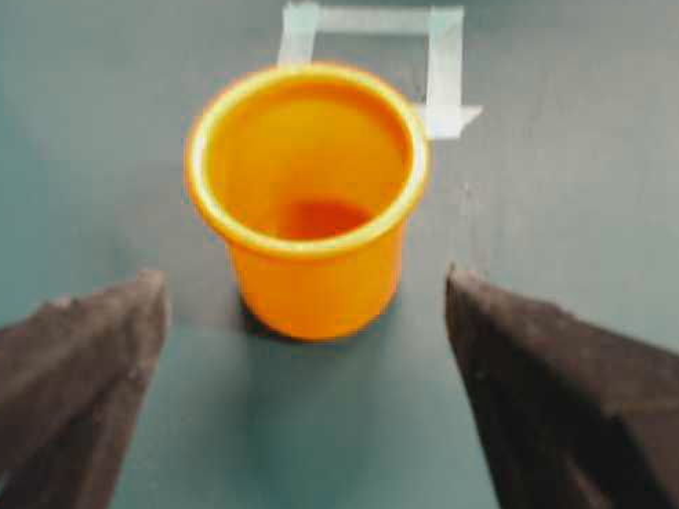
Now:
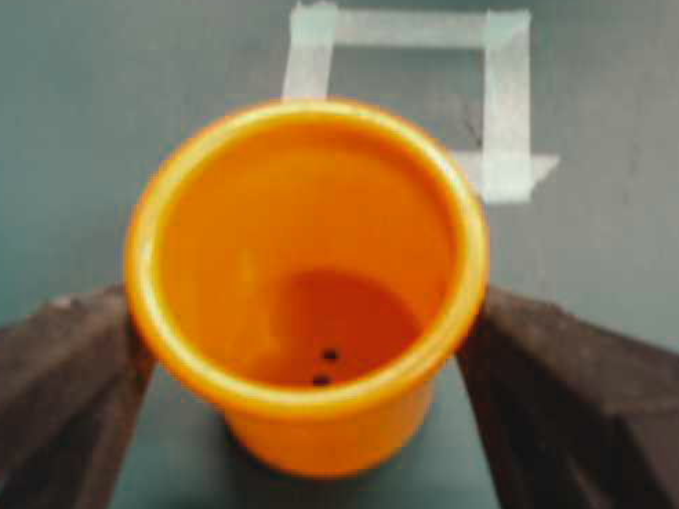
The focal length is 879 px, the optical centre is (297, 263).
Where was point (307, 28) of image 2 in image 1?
[296, 21]
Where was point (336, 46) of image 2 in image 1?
[317, 34]
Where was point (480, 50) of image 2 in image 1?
[426, 36]
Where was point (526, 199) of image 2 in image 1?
[457, 136]
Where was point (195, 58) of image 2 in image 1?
[211, 44]
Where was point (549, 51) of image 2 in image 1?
[478, 36]
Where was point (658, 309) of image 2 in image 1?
[552, 209]
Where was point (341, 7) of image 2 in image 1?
[322, 5]
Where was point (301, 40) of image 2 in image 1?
[291, 30]
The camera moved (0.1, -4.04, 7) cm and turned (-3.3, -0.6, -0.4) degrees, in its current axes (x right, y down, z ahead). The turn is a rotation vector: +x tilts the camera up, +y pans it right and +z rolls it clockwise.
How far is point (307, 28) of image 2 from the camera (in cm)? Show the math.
Match in image 1: (296, 21)
Lens distortion: small
Corrected for the turn = (296, 21) rotated by (3.3, 0.6, 0.4) degrees = (307, -34)
Shift in y = -34 - 28 = -62 px
Pixels from centre = -34 - 263 = -297 px
Depth = (focal length * move down - pixels from centre * move ahead) / shift = (879 * (-4.04) - (-297) * 7) / (-62) = (-3551.16 - (-2079)) / (-62) = -1472.16 / (-62) = 23.7 cm
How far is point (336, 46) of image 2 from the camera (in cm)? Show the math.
Match in image 1: (317, 34)
Lens distortion: small
Corrected for the turn = (317, 34) rotated by (3.3, 0.6, 0.4) degrees = (328, -21)
Shift in y = -21 - 46 = -67 px
Pixels from centre = -21 - 263 = -284 px
Depth = (focal length * move down - pixels from centre * move ahead) / shift = (879 * (-4.04) - (-284) * 7) / (-67) = (-3551.16 - (-1988)) / (-67) = -1563.16 / (-67) = 23.3 cm
